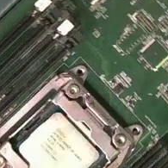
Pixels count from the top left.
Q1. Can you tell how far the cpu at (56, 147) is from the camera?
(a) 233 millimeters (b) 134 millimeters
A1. (a) 233 millimeters

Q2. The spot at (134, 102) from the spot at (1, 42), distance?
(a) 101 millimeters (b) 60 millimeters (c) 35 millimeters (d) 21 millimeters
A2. (a) 101 millimeters

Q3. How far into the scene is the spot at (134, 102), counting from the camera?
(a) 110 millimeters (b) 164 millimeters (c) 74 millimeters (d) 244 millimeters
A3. (d) 244 millimeters

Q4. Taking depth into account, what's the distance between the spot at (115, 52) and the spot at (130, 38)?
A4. 14 millimeters

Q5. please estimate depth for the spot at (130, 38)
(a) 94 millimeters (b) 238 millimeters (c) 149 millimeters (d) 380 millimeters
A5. (b) 238 millimeters

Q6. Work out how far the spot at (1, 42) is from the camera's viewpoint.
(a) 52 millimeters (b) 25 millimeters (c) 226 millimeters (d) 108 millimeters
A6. (c) 226 millimeters

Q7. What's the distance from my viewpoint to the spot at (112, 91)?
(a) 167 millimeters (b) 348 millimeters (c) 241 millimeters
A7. (c) 241 millimeters

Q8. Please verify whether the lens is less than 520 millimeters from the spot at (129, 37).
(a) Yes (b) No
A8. (a) Yes

